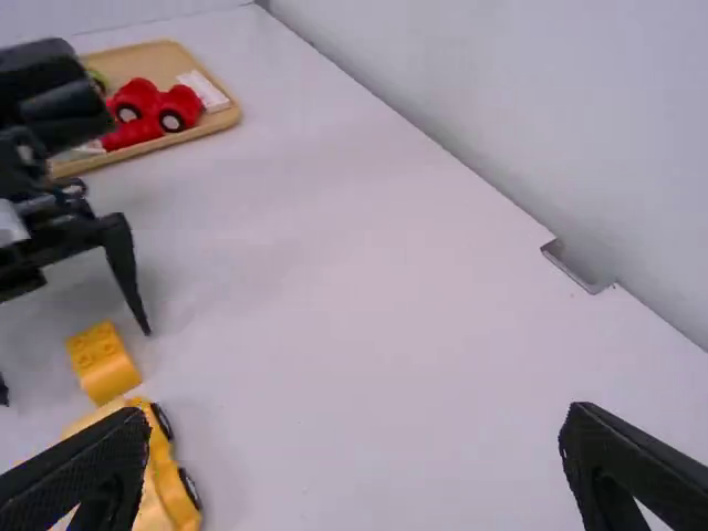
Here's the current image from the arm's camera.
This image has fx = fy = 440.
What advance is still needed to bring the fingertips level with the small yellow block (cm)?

16 centimeters

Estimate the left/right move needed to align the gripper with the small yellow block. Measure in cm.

17 centimeters left

